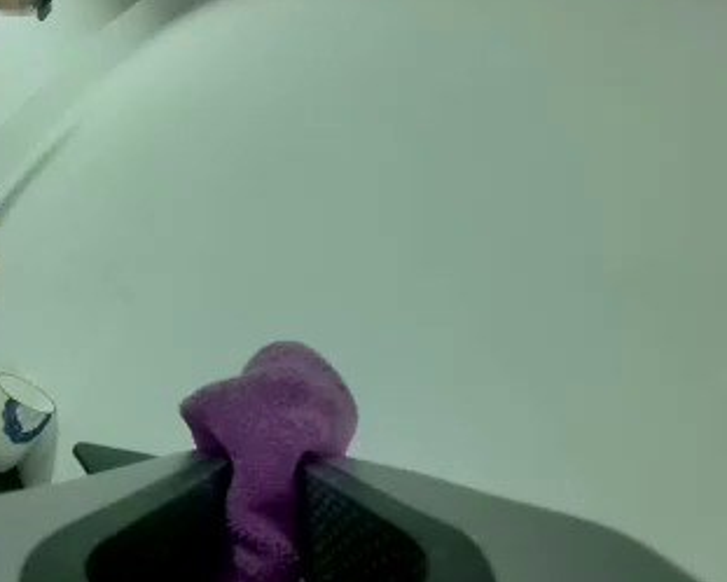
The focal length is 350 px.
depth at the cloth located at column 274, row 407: 9.9 centimeters
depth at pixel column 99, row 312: 35.3 centimeters
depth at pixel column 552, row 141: 28.8 centimeters
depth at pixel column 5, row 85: 107.3 centimeters
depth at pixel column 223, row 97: 56.2 centimeters
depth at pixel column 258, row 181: 38.8 centimeters
